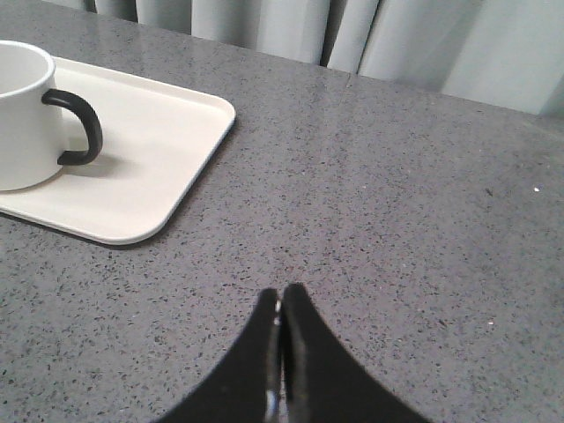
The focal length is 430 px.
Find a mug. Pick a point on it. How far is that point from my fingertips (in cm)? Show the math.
Where the fingertips would meet: at (290, 320), depth ≈ 11.7 cm
Mug: at (33, 141), depth ≈ 32.6 cm
Ahead = object depth - fingertip depth = 32.6 - 11.7 = 20.9 cm
Right of the fingertips ≈ -18.6 cm
Down from the fingertips ≈ -7.6 cm
Straight-line distance = √(ahead² + right² + down²) = √(20.9² + (-18.6)² + (-7.6)²) = 29.0 cm
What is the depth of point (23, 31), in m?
0.560
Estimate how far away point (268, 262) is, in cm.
32.6
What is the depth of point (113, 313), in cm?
28.1
